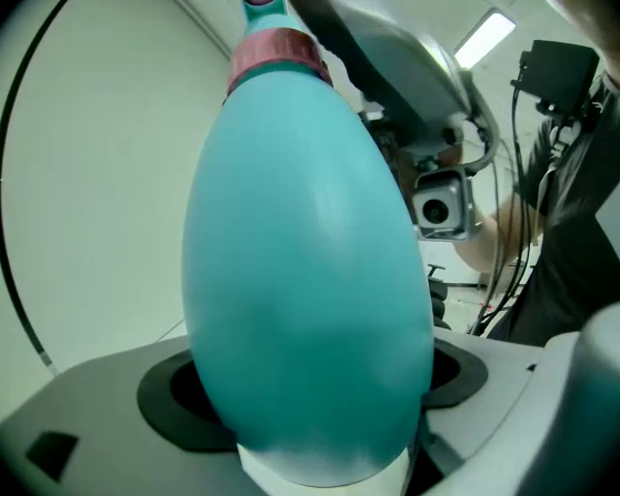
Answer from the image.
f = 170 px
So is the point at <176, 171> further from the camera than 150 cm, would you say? no
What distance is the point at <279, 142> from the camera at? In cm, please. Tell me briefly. From where the picture was taken, the point at <279, 142> is about 6.1 cm away.
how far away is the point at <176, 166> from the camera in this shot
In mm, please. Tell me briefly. From the viewpoint of this photo, the point at <176, 166> is 870 mm away.
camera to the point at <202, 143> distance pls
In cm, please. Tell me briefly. The range from the camera to the point at <202, 143> is 103.3 cm.
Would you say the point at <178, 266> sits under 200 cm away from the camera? yes
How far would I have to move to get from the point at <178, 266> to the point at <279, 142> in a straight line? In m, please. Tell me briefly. The distance from the point at <178, 266> to the point at <279, 142> is 1.327 m.
